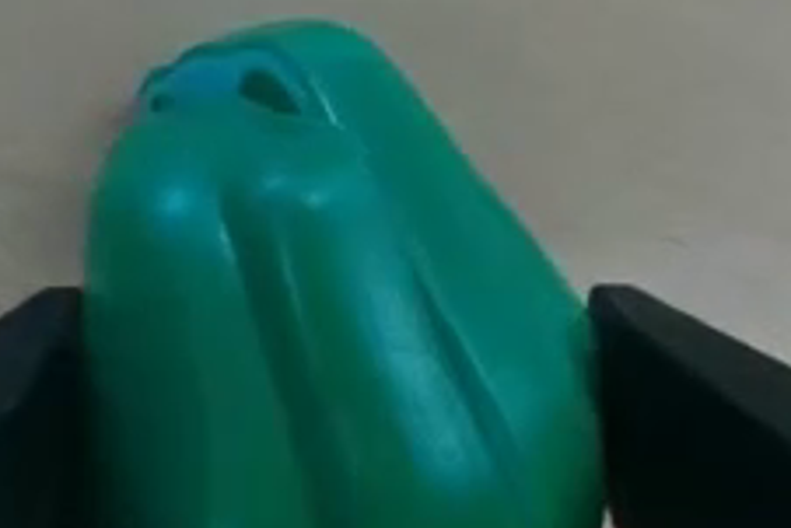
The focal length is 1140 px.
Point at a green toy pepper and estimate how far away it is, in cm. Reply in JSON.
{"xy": [341, 522], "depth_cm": 8.1}
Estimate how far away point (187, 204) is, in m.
0.08
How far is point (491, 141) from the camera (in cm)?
11.0
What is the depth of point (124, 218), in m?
0.09
